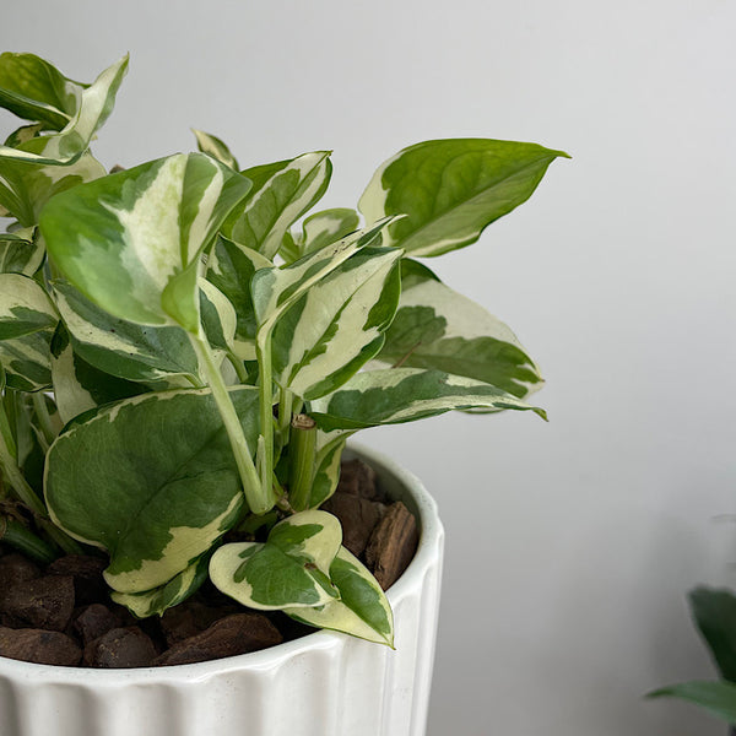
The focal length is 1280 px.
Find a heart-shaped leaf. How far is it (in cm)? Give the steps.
Pixel: (151, 482)
Endpoints: (80, 539), (256, 394)
Apparent size = √((256 - 80)² + (539 - 394)²) = 228 px
True size ≈ 6.4 cm
Distance = focal length × true size / apparent size = 1280 × 6.4 / 228 = 35.9 cm
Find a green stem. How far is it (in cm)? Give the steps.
Pixel: (233, 429)
Endpoints: (196, 335), (264, 513)
Apparent size = √((264 - 196)² + (513 - 335)²) = 191 px
True size ≈ 5.1 cm
Distance = focal length × true size / apparent size = 1280 × 5.1 / 191 = 34.2 cm
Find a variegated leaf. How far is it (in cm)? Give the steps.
Pixel: (406, 398)
Endpoints: (310, 405), (541, 410)
Apparent size = √((541 - 310)² + (410 - 405)²) = 231 px
True size ≈ 7.0 cm
Distance = focal length × true size / apparent size = 1280 × 7.0 / 231 = 38.8 cm
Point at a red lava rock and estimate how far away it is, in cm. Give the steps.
Pixel: (225, 640)
Endpoints: (156, 660), (274, 626)
Apparent size = √((274 - 156)² + (660 - 626)²) = 123 px
True size ≈ 3.4 cm
Distance = focal length × true size / apparent size = 1280 × 3.4 / 123 = 35.4 cm
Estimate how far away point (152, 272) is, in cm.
29.6
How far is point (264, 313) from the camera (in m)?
0.341
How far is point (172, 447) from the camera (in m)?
0.354
